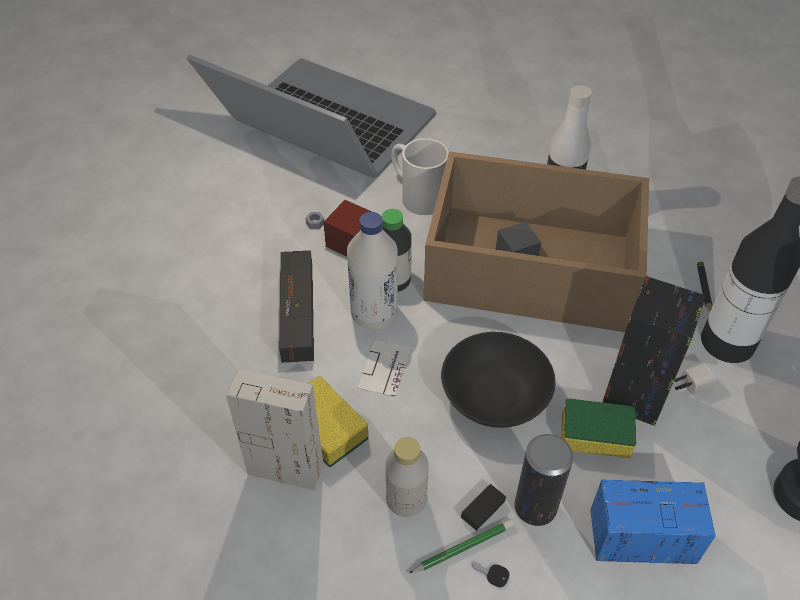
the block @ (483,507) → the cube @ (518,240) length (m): 0.42
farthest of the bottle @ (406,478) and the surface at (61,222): surface at (61,222)
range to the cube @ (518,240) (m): 1.30
